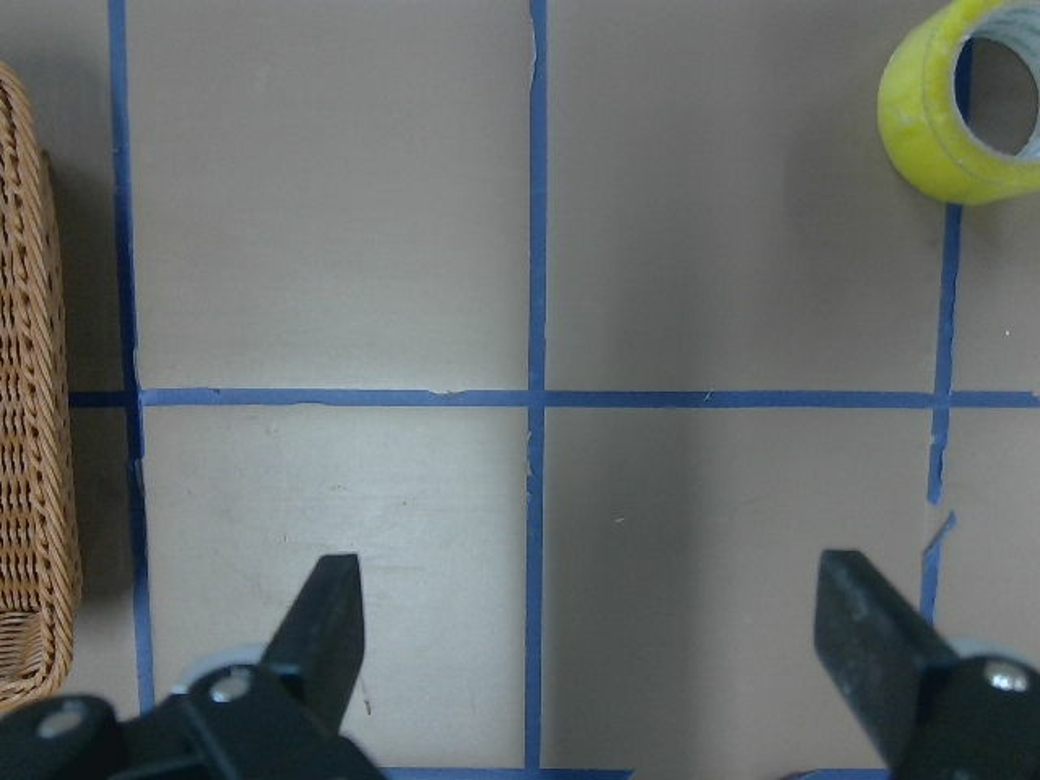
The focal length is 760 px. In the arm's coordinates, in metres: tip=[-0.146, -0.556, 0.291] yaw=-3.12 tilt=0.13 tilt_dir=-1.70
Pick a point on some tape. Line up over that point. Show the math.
Tape: pixel (933, 147)
Spot straight below the gripper: (555, 413)
Gap right in the picture ≈ 0.195 m
Gap up in the picture ≈ 0.140 m
Picture right, in the arm's axes = (cos(yaw), sin(yaw)) = (cos(-3.12), sin(-3.12)) = (-1.000, -0.022)
Picture up, in the arm's axes = (-sin(yaw), cos(yaw)) = (0.022, -1.000)
Move = gap right · picture right + gap up · picture up = 0.195 · (-1.000, -0.022) + 0.140 · (0.022, -1.000) = (-0.192, -0.144) m
New position = tip + move = (-0.146, -0.556) + (-0.192, -0.144) = (-0.338, -0.700) m
Length of the move = √((-0.192)² + (-0.144)²) = 0.240 m
Already lined up (within 0.02 m)? 0.240 ≥ 0.02, so no
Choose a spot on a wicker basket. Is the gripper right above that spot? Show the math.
Wicker basket: pixel (38, 519)
Spot straight below the gripper: (555, 413)
Gap right in the picture ≈ -0.270 m
Gap up in the picture ≈ -0.042 m
Picture right, in the arm's axes = (cos(yaw), sin(yaw)) = (cos(-3.12), sin(-3.12)) = (-1.000, -0.022)
Picture up, in the arm's axes = (-sin(yaw), cos(yaw)) = (0.022, -1.000)
Move = gap right · picture right + gap up · picture up = -0.270 · (-1.000, -0.022) + (-0.042) · (0.022, -1.000) = (0.269, 0.048) m
New position = tip + move = (-0.146, -0.556) + (0.269, 0.048) = (0.123, -0.508) m
Length of the move = √(0.269² + 0.048²) = 0.273 m
Lined up (within 0.02 m)? 0.273 ≥ 0.02, so no
